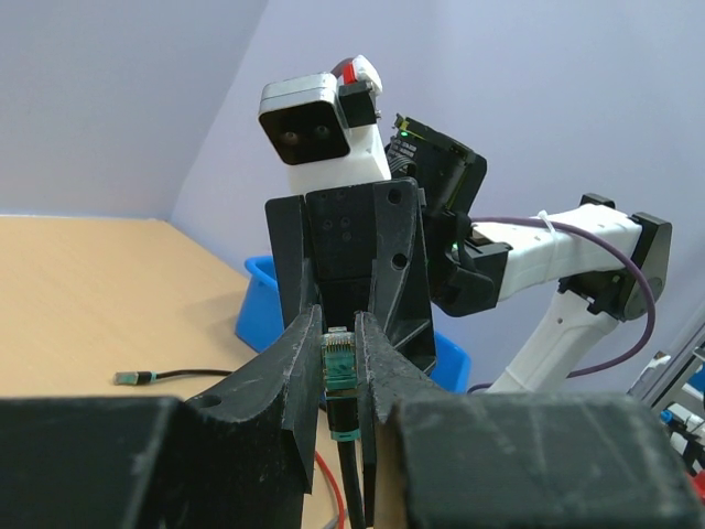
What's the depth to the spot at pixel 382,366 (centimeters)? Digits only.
9.2
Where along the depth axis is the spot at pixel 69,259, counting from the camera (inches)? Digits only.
25.0
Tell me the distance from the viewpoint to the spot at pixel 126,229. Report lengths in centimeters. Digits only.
83.2
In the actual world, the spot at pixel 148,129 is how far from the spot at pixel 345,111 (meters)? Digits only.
0.727
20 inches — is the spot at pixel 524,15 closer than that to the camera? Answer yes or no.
No
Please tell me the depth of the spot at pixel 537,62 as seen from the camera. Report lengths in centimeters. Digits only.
77.4
